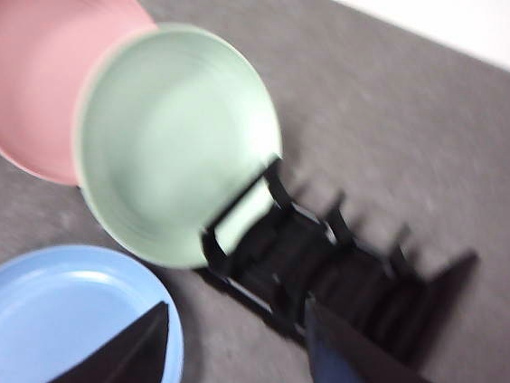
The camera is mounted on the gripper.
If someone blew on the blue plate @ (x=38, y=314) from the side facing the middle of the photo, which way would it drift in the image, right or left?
Left.
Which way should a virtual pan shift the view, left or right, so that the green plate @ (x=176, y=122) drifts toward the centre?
Left.
